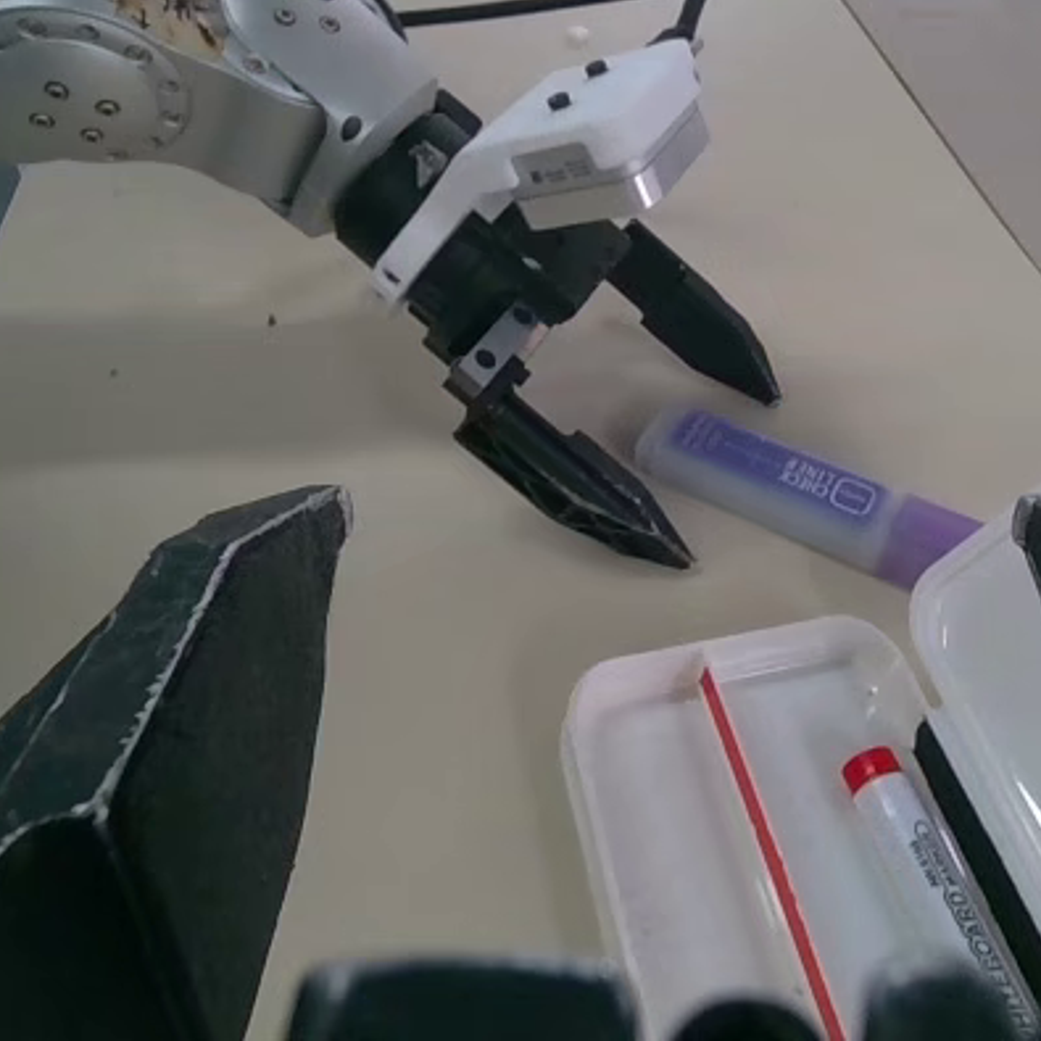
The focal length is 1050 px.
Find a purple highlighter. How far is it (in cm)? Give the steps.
Location: (815, 502)
Opposite edges: (785, 537), (819, 459)
Span in pixels = sqrt((819 - 785)^2 + (537 - 459)^2) = 85 px
True span: about 2.5 cm
Distance = focal length * true span / span in pixels = 1050 * 2.5 / 85 = 30.9 cm
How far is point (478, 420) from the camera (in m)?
0.28
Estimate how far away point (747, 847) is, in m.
0.24
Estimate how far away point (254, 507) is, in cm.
8.8
